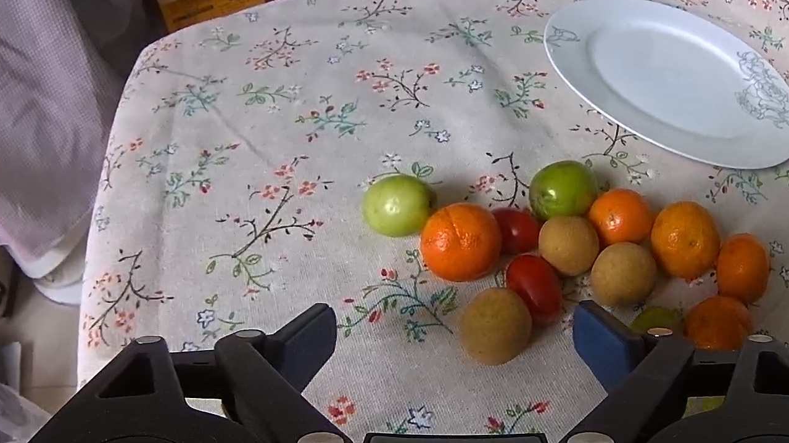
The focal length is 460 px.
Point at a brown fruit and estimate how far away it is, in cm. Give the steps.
Position in the image: (494, 326)
Endpoints: (462, 348), (526, 306)
Apparent span = √((526 − 462)² + (348 − 306)²) = 77 px
Physical span ≈ 2.8 cm
Depth = focal length × physical span / apparent span = 460 × 2.8 / 77 = 16.7 cm
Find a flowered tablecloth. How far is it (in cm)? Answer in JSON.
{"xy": [345, 117], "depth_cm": 26.7}
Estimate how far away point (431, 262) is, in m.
0.186
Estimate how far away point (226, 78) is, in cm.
29.5
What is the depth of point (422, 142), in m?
0.255
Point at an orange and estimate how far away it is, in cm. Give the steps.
Position in the image: (461, 241)
Endpoints: (419, 242), (502, 242)
Apparent span = 502 − 419 = 83 px
Physical span ≈ 3.3 cm
Depth = focal length × physical span / apparent span = 460 × 3.3 / 83 = 18.3 cm
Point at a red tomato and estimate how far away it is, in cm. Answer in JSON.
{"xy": [532, 288], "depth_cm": 17.9}
